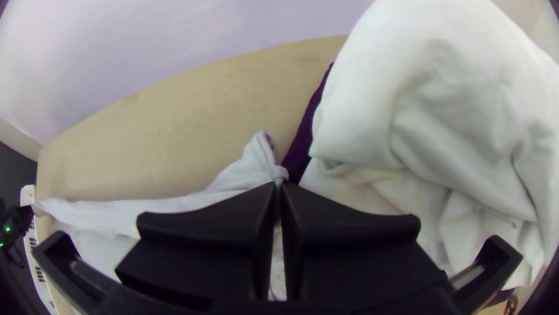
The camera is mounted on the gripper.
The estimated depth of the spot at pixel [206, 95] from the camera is 0.259 metres.
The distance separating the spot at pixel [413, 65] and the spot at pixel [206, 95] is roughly 0.249 metres.
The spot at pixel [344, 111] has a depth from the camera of 0.082 metres.
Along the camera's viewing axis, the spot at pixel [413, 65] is 0.067 metres out.
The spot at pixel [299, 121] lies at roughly 0.232 metres from the camera.
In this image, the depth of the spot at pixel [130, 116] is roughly 0.261 metres.
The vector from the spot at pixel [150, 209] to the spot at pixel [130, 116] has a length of 0.166 metres.
